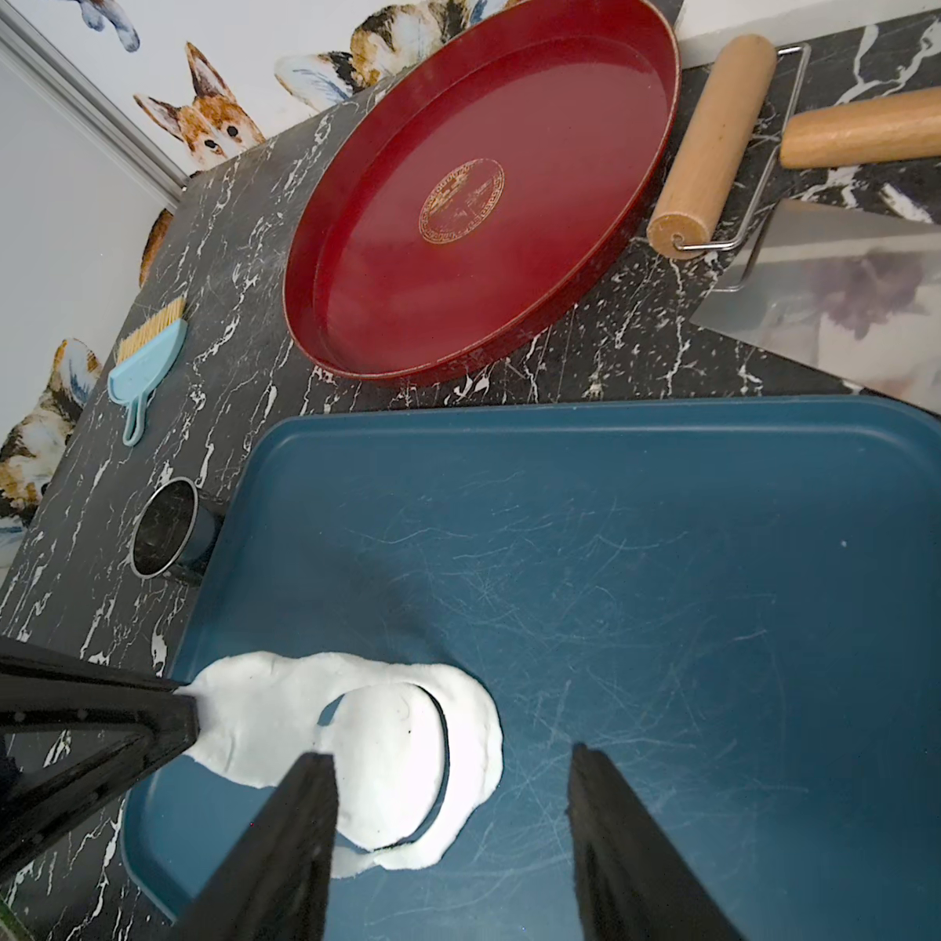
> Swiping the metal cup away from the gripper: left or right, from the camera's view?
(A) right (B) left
B
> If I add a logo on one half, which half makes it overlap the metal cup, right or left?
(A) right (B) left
B
